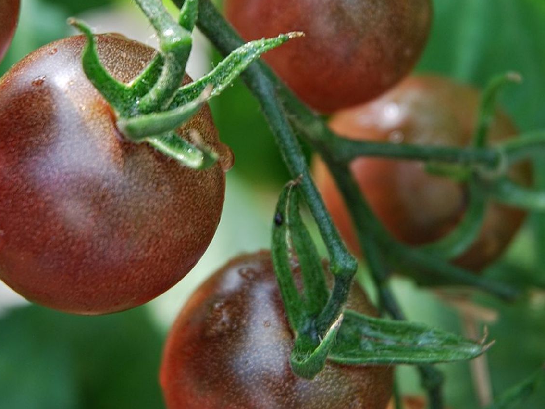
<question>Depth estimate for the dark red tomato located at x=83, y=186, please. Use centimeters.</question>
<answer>17.6 centimeters.</answer>
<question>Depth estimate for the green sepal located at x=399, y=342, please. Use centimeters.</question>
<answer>19.4 centimeters.</answer>
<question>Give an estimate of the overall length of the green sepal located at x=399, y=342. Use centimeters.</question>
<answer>1.9 centimeters.</answer>
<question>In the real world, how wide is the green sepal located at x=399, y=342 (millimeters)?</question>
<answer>5 millimeters.</answer>
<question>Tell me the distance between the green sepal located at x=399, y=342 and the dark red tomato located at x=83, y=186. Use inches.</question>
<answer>1.9 inches.</answer>
